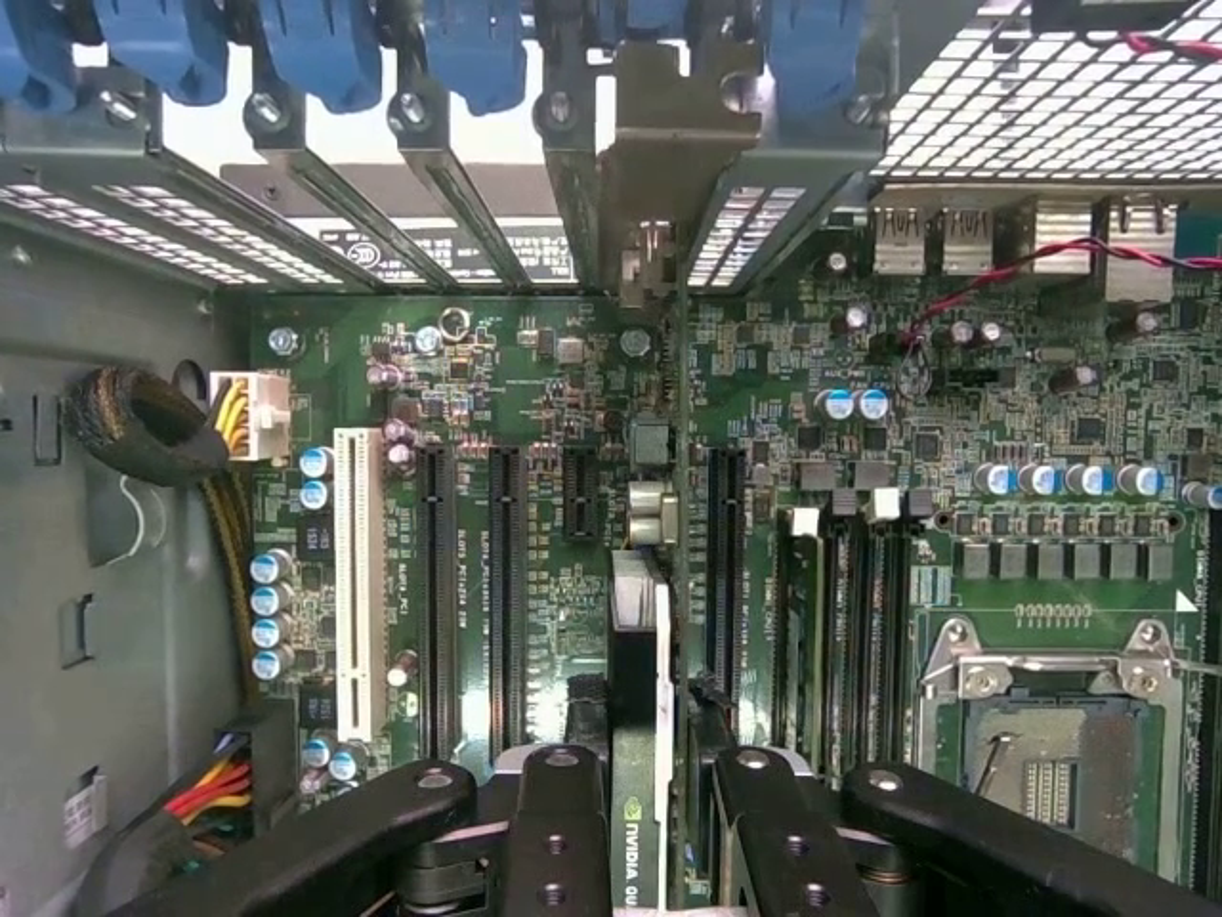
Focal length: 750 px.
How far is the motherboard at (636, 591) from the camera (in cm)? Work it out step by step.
Real size ≈ 26.9 cm
Edges: (264, 606), (1208, 569)
Apparent size = √((1208 − 264)² + (606 − 569)²) = 945 px
Distance from the camera = focal length × real size / apparent size = 750 × 26.9 / 945 = 21.3 cm
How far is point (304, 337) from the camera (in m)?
0.213
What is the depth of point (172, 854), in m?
0.169
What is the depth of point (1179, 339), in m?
0.211
